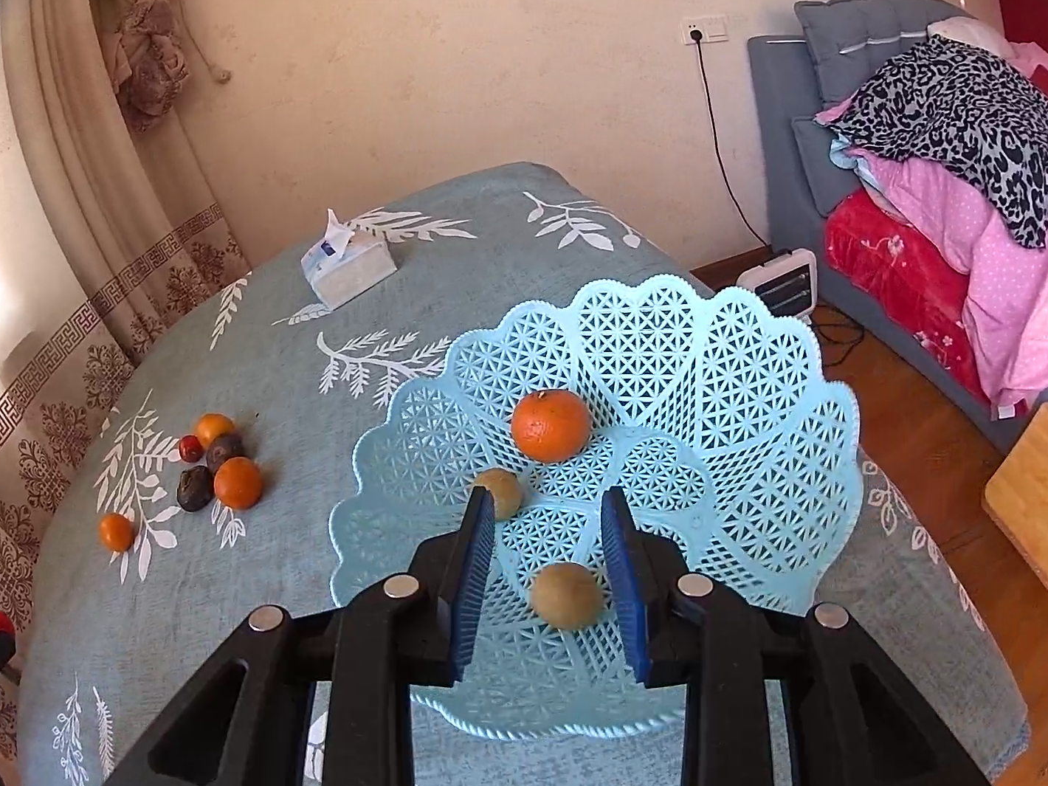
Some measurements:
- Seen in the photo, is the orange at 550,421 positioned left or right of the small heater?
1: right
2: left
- 2
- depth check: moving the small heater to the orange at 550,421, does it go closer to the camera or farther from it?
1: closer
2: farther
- 1
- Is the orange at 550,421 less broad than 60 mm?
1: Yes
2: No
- 1
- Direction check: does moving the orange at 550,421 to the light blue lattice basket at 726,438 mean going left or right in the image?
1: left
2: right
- 2
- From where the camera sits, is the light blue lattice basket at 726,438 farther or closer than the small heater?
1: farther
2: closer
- 2
